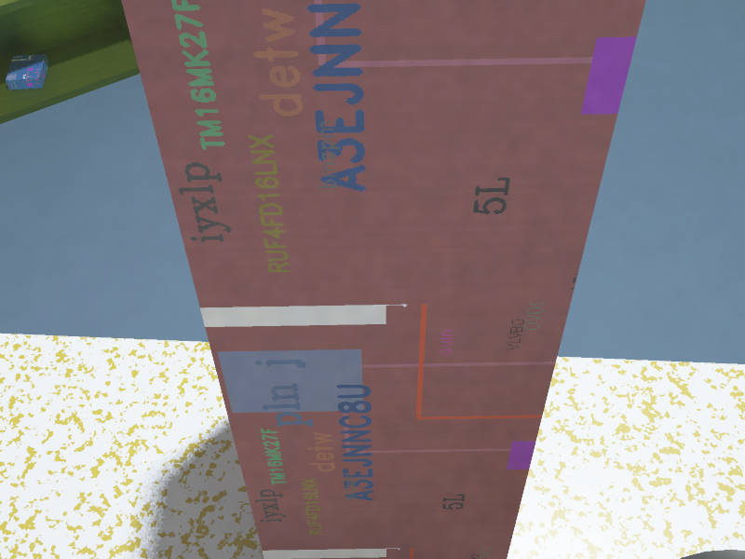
Q: The surface at (x=297, y=66) is how far from the camera? Answer in millimetres. Digits only.
A: 127
Q: What's the distance to the surface at (x=416, y=279) from the camera position? Answer in millimetres. Digits only.
A: 162
Q: If I drew a straight line from the surface at (x=360, y=451) to the surface at (x=732, y=209), how long would it be? Answer in millimetres. Digits only.
A: 1624
Q: Looking at this photo, is the surface at (x=164, y=192) or the surface at (x=360, y=451) farther from where the picture was taken?
A: surface at (x=164, y=192)
Q: So how far is the surface at (x=506, y=433) from the surface at (x=164, y=192)? Answer in millimetres. Digits only.
A: 1593
